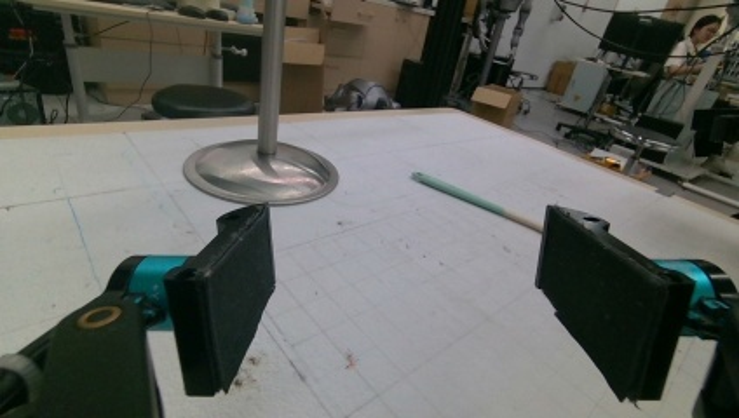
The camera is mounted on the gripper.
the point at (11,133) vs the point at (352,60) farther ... The point at (352,60).
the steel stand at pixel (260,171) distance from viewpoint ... 0.360 m.
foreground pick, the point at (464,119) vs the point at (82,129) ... The point at (82,129).
